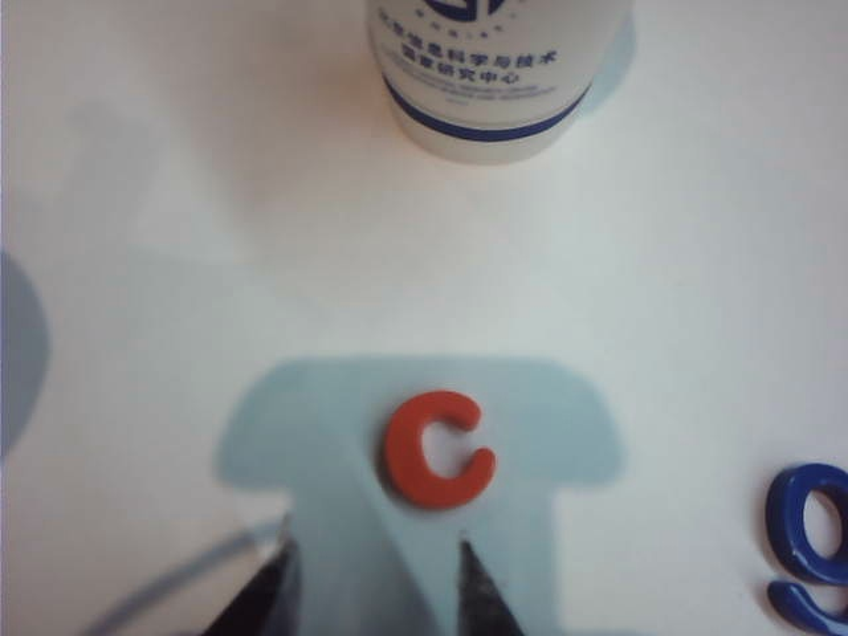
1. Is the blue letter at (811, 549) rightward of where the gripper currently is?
Yes
